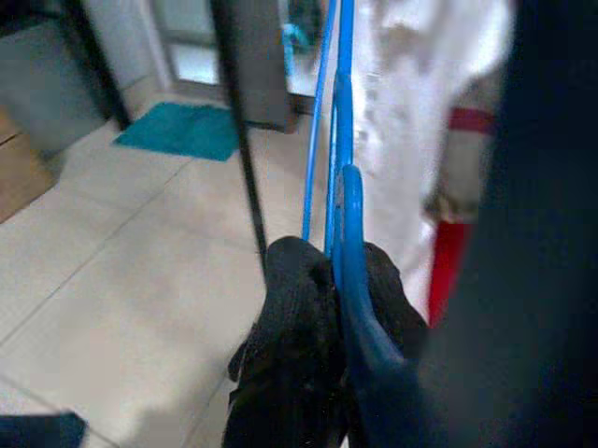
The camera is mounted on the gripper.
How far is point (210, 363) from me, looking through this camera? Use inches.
It's 33.8 in away.
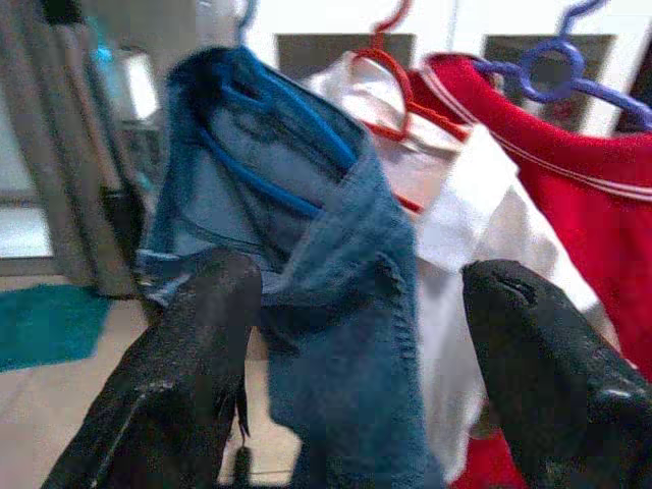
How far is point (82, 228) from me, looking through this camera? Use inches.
It's 42.3 in away.
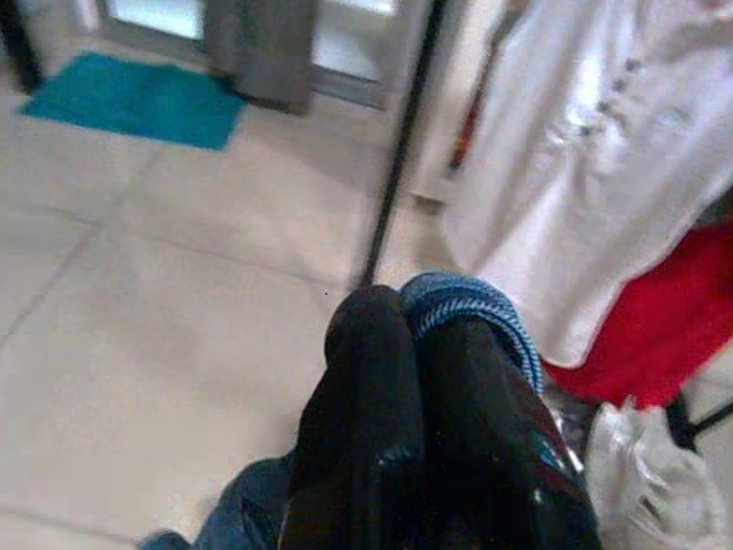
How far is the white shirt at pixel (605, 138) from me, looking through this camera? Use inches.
It's 21.9 in away.
